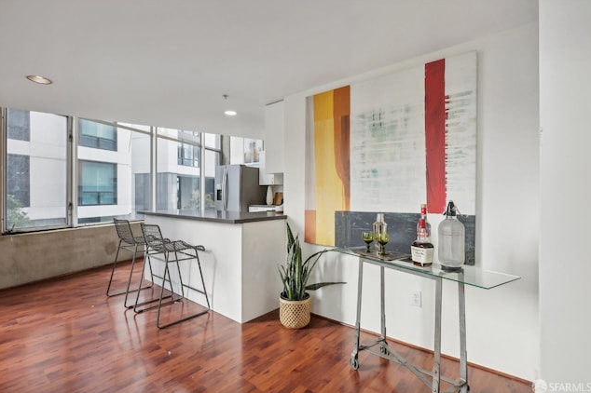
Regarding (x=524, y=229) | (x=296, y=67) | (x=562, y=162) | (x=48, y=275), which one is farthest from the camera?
(x=48, y=275)

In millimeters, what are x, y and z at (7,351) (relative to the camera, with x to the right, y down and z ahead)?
(-2173, 1173, 2257)

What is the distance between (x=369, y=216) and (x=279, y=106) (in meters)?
1.66

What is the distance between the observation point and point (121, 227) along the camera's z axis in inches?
132

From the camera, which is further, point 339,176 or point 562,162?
point 339,176

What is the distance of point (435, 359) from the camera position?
1.59 meters

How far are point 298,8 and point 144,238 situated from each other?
252 cm

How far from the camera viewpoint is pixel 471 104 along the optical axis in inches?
78.8

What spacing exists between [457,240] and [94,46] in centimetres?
274

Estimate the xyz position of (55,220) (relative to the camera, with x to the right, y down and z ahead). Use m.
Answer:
(-3.50, 0.35, 4.35)

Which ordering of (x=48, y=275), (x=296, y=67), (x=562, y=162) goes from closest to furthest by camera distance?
(x=562, y=162) → (x=296, y=67) → (x=48, y=275)

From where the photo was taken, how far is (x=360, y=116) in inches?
100

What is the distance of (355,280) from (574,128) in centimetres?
197

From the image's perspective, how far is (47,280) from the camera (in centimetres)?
408

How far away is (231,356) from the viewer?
219cm

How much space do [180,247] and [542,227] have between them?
2.95m

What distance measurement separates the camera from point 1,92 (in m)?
2.95

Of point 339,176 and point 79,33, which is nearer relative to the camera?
point 79,33

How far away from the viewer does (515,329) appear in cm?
188

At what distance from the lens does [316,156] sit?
9.40 ft

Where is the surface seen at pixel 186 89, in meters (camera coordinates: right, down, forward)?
(-1.08, -1.06, 2.96)

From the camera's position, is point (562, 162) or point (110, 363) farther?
point (110, 363)

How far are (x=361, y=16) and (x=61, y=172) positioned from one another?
15.4ft
